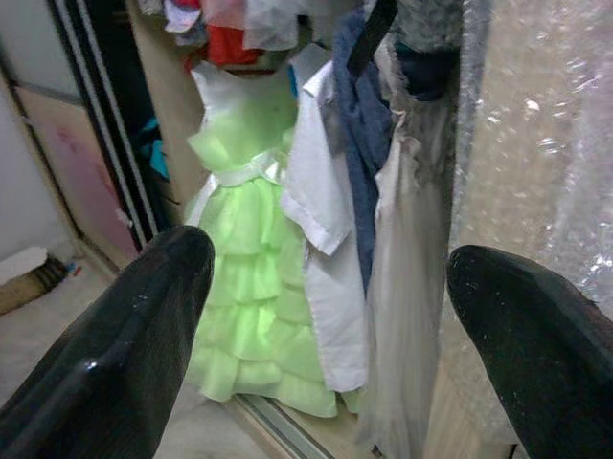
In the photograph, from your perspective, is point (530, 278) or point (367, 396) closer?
point (530, 278)

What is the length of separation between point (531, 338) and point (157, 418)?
0.07m

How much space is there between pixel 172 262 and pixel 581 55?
0.649 feet

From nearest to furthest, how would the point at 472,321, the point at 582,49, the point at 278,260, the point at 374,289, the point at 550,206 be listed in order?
the point at 472,321 < the point at 582,49 < the point at 550,206 < the point at 374,289 < the point at 278,260

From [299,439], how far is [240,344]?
243 mm

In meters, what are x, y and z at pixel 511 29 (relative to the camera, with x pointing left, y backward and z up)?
(-0.097, -0.184, 0.096)

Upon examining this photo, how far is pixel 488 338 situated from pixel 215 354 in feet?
2.40

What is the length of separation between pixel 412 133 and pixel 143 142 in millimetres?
769

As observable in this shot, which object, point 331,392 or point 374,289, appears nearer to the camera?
point 374,289

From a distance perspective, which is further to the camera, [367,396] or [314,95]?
[367,396]

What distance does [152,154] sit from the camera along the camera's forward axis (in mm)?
995

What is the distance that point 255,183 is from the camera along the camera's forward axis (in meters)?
0.73

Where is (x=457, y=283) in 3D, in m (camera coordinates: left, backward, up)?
(-0.038, -0.099, -0.014)

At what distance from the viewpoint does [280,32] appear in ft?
1.59

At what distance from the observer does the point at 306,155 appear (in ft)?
1.61

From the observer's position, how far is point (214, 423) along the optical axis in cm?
92.6

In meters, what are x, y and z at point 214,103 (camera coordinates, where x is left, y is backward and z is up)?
(0.169, -0.688, 0.225)

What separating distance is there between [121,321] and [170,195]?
1.05 meters

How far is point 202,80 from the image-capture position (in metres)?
0.67

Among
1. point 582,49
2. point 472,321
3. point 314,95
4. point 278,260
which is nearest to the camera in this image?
point 472,321

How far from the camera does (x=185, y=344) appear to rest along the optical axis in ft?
0.28

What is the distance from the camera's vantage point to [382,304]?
1.810ft

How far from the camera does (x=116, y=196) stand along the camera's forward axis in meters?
0.92
